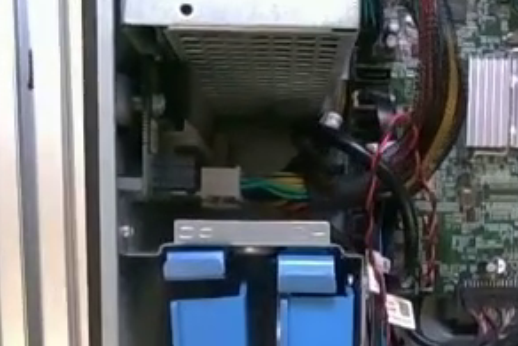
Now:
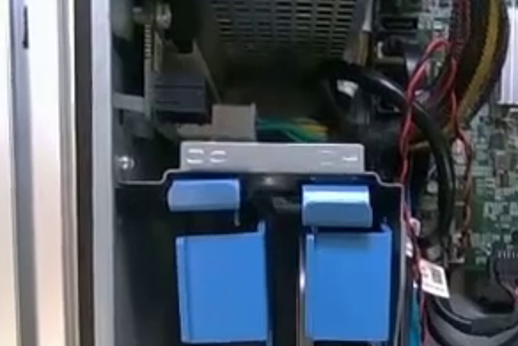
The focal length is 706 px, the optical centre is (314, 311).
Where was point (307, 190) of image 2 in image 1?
[282, 259]
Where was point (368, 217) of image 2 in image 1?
[333, 285]
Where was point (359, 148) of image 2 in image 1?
[325, 224]
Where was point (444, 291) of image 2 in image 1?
[411, 323]
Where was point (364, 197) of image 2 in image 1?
[330, 267]
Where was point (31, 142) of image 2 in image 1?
[36, 179]
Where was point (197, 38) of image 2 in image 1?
[188, 115]
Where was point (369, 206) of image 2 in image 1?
[334, 276]
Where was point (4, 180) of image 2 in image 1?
[12, 213]
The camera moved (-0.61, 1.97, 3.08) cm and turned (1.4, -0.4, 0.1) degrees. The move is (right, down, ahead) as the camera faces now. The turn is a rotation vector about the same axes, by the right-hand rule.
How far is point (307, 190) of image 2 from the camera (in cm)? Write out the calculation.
Same point in image 1: (282, 259)
Lens distortion: small
Corrected for the turn = (282, 259) rotated by (-1.4, 0.4, -0.1) degrees = (287, 276)
Disparity in y = 276 − 190 = 86 px
Pixels from centre = 276 − 311 = -35 px
Depth = (focal length × move down − pixels from centre × move ahead) / disparity = (706 × 1.97 − (-35) × 3.08) / 86 = (1390.82 − (-107.8)) / 86 = 1498.62 / 86 = 17.4 cm
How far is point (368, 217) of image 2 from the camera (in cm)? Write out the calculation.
Same point in image 1: (333, 285)
Lens distortion: small
Corrected for the turn = (333, 285) rotated by (-1.4, 0.4, -0.1) degrees = (338, 302)
Disparity in y = 302 − 217 = 85 px
Pixels from centre = 302 − 311 = -9 px
Depth = (focal length × move down − pixels from centre × move ahead) / disparity = (706 × 1.97 − (-9) × 3.08) / 85 = (1390.82 − (-27.72)) / 85 = 1418.54 / 85 = 16.7 cm
